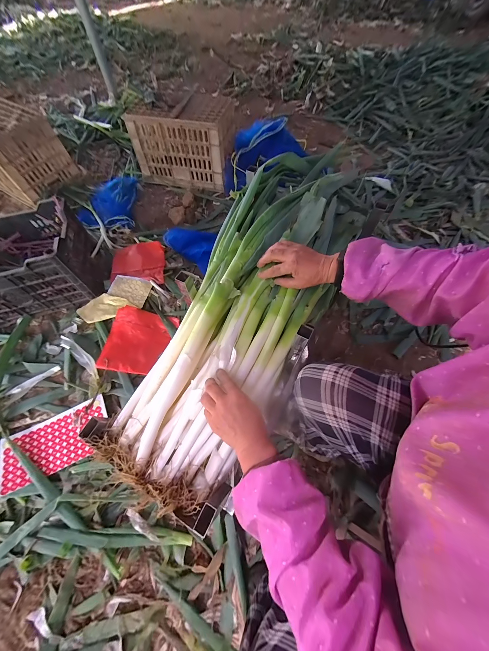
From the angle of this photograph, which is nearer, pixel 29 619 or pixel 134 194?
pixel 29 619

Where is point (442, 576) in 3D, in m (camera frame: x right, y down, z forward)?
(0.154, 0.197, 0.178)

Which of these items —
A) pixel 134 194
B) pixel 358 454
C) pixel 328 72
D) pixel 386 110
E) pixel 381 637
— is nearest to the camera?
pixel 381 637

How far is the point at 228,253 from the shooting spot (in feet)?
1.611

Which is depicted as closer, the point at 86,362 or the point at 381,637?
the point at 381,637

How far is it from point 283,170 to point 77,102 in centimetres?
230.2

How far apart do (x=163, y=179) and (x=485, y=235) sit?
5.585ft

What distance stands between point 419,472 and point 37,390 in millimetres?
1045

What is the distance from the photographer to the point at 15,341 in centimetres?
85.3

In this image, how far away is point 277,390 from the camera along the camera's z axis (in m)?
0.763

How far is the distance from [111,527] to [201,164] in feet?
4.918

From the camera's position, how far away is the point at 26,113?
3.592ft

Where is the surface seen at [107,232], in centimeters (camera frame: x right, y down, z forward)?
(-65.9, -44.9, 110.0)

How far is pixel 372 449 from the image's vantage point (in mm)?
335

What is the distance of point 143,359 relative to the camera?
2.659 ft

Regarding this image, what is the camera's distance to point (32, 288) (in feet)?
2.644

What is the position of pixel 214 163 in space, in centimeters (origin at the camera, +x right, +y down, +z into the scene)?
(-15.5, -83.8, 117.5)

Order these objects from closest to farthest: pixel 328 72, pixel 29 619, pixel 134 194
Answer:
1. pixel 29 619
2. pixel 134 194
3. pixel 328 72

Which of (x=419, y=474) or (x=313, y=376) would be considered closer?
(x=419, y=474)

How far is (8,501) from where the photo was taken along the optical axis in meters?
0.645

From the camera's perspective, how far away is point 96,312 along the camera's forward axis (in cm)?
86.8

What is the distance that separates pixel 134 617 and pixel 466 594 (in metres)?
0.748

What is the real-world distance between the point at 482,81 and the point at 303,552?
2935 millimetres
